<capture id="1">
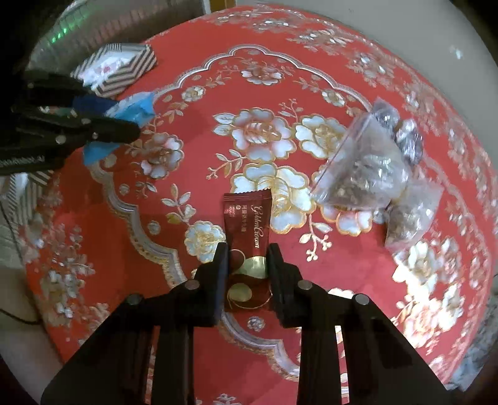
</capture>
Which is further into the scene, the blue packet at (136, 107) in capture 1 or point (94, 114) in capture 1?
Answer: The blue packet at (136, 107) in capture 1.
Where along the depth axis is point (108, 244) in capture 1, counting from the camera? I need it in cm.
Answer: Around 13.2 cm.
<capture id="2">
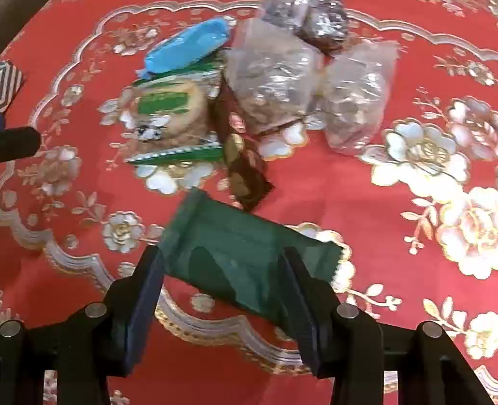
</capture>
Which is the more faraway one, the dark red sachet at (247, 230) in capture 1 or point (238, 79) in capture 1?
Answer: Point (238, 79) in capture 1.
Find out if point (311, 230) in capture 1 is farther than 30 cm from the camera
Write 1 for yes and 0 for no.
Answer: 0
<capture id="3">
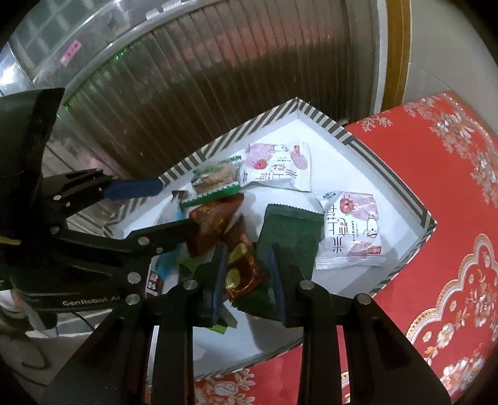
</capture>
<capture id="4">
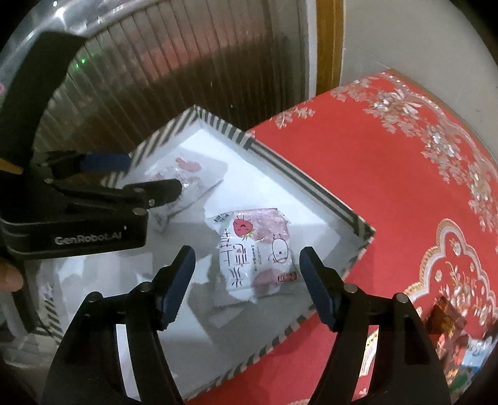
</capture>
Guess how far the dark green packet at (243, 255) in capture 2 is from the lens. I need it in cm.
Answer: Around 15.3 cm.
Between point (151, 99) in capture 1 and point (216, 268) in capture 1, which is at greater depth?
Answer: Point (151, 99) in capture 1.
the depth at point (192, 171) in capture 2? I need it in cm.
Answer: Around 18.4 cm.
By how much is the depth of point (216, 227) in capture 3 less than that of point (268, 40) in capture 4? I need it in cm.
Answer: 13.6 cm.
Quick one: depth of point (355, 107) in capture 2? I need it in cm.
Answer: Around 15.4 cm.
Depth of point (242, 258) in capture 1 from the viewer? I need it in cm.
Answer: Around 11.8 cm.
